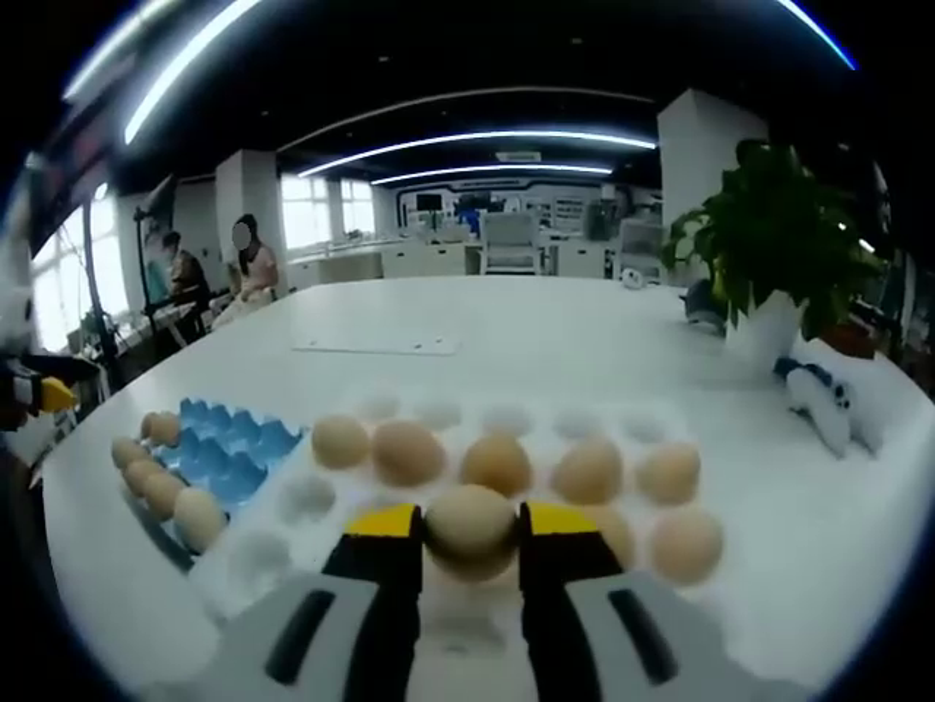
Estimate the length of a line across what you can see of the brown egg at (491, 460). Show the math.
Real size: about 3.7 cm
Endpoints: (466, 452), (530, 473)
Apparent size = sqrt((530 - 466)^2 + (473 - 452)^2) = 67 px
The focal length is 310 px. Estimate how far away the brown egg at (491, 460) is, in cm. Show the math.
Depth = focal length * real size / apparent size = 310 * 3.7 / 67 = 17.1 cm
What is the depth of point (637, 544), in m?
0.113
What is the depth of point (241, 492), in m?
0.159
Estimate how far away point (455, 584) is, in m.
0.108
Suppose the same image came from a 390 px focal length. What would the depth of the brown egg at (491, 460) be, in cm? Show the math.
Depth = focal length * real size / apparent size = 390 * 3.7 / 67 = 21.5 cm
